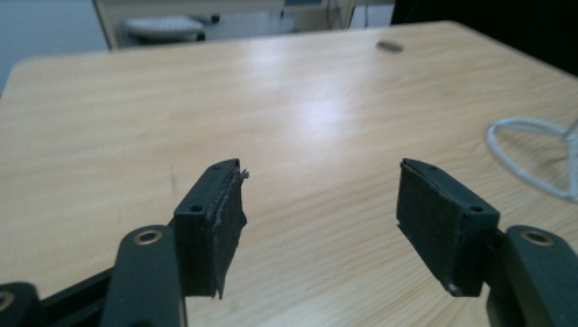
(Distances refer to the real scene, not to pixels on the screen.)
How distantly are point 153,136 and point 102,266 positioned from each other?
0.456 feet

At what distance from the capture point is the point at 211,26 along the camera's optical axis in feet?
6.559

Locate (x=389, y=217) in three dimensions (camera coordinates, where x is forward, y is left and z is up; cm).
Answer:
(25.3, -8.5, -4.6)

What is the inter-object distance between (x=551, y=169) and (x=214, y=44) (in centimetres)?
47.4

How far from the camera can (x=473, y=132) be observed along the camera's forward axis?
35.5 cm

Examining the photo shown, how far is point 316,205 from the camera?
25.5cm

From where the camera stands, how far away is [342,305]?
19.6 cm

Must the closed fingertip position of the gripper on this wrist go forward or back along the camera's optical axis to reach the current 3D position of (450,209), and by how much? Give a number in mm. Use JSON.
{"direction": "back", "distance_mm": 39}

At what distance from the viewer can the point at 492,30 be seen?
2.882 ft

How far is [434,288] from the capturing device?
0.689 ft

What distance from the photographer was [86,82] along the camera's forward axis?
363mm

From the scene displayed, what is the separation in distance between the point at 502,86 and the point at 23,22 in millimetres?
1509

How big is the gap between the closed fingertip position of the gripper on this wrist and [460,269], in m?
0.055

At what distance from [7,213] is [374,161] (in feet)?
1.029

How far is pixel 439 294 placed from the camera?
0.207m

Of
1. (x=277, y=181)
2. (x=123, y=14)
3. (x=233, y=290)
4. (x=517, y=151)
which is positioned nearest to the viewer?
(x=233, y=290)

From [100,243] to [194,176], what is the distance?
0.087 meters

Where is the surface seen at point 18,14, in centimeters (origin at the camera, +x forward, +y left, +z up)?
(106.7, 98.0, 54.1)

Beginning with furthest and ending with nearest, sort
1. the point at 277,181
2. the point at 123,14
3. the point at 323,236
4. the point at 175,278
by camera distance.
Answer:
1. the point at 123,14
2. the point at 277,181
3. the point at 323,236
4. the point at 175,278

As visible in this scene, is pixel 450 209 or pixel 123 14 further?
pixel 123 14

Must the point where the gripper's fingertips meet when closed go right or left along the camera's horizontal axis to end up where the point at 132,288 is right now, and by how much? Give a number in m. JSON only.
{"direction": "left", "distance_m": 0.038}

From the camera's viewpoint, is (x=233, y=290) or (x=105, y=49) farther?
(x=105, y=49)

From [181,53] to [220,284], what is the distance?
17.11 inches

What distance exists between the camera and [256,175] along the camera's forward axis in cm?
27.5

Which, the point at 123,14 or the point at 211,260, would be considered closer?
the point at 211,260

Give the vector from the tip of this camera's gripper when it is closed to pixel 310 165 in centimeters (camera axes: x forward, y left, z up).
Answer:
(17.6, -1.1, 0.6)

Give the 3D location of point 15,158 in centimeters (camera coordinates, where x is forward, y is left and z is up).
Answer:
(26.4, 24.6, 0.4)
